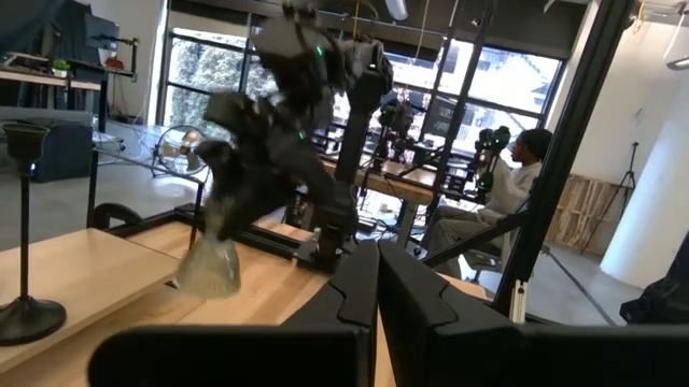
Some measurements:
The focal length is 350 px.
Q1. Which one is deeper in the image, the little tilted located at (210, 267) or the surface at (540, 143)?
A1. The surface at (540, 143) is farther.

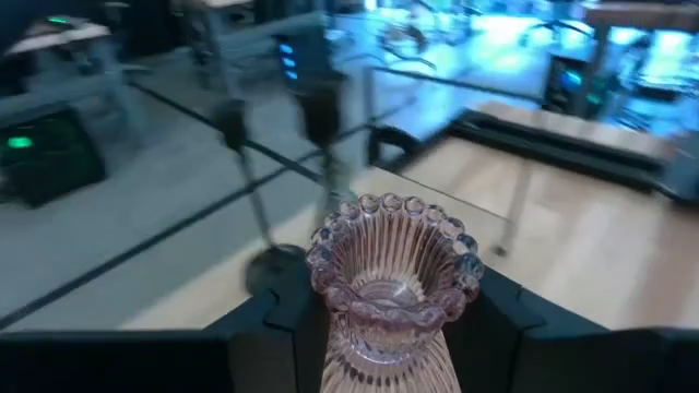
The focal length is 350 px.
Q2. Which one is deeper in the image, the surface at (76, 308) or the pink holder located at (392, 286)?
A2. The surface at (76, 308) is farther.

